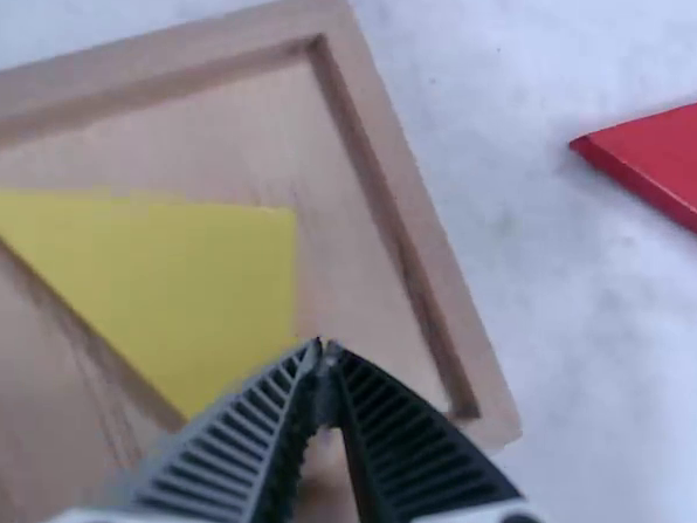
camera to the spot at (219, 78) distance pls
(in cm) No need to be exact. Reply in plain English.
From where the picture was taken, the spot at (219, 78) is about 12 cm away.

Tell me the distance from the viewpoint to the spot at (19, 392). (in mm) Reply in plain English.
The spot at (19, 392) sits 105 mm from the camera.

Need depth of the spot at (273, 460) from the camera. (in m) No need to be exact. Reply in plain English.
The spot at (273, 460) is at a depth of 0.09 m.

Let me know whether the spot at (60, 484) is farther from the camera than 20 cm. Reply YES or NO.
NO

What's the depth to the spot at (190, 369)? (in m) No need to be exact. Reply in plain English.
The spot at (190, 369) lies at roughly 0.11 m from the camera.

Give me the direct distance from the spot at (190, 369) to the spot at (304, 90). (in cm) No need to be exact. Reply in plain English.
The spot at (190, 369) and the spot at (304, 90) sit about 7 cm from each other.

